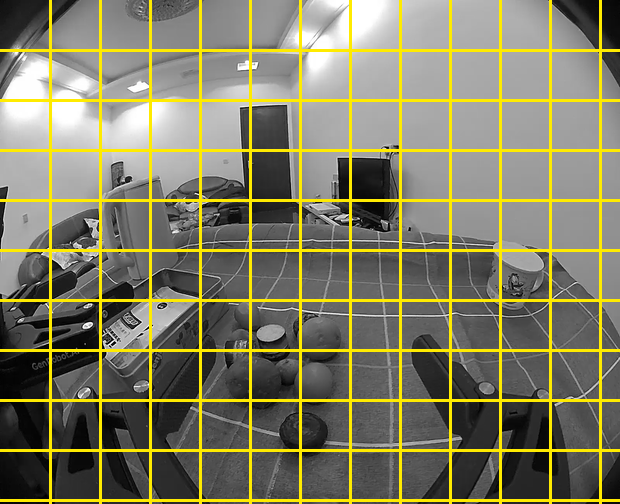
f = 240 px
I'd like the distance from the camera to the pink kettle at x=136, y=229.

roughly 39.7cm

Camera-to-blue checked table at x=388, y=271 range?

roughly 41.0cm

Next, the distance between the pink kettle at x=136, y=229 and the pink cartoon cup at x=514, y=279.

roughly 69.9cm

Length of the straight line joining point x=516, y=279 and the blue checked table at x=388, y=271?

roughly 23.0cm

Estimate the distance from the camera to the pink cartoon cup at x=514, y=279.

roughly 26.7cm

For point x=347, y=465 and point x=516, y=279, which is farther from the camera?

point x=516, y=279

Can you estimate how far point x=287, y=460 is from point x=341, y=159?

roughly 220.7cm

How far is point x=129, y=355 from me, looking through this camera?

roughly 23.2cm

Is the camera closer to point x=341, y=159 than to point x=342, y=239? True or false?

false

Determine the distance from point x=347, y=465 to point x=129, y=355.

roughly 29.1cm

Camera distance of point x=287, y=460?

roughly 14.1cm

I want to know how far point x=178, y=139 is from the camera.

roughly 329.6cm

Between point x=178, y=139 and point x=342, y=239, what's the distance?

roughly 434.6cm

